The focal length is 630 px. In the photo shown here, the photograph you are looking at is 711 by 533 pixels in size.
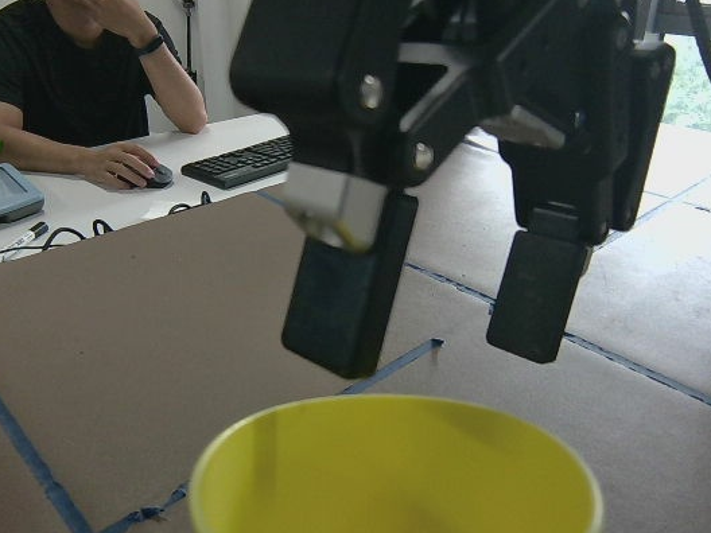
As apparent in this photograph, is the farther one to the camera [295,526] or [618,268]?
[618,268]

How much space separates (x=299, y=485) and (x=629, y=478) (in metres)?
0.33

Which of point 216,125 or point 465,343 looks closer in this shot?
point 465,343

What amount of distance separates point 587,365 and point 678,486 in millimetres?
126

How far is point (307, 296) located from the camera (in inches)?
5.89

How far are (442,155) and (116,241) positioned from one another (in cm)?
64.3

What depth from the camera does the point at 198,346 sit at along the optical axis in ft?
1.72

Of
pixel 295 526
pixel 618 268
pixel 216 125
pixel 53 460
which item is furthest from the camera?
pixel 216 125

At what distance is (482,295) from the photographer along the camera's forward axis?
1.995ft

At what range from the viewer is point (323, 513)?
5.80 inches

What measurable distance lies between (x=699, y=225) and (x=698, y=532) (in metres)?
0.50

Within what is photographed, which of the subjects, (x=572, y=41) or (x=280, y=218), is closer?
(x=572, y=41)

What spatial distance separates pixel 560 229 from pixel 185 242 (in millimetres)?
567

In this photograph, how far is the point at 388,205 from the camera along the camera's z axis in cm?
13.5

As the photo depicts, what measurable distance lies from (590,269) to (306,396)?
351 mm

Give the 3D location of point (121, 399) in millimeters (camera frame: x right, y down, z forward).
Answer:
(-174, 99, 462)

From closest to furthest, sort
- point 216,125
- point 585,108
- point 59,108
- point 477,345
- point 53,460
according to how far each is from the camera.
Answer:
point 585,108 < point 53,460 < point 477,345 < point 59,108 < point 216,125

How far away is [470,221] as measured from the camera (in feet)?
2.52

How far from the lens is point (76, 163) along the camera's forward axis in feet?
3.76

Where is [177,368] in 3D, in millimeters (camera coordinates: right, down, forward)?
(-142, 81, 496)

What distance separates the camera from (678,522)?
37.3 cm

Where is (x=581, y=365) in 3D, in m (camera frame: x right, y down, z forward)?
(0.180, 0.079, 0.509)

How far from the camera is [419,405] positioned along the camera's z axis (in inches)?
6.00
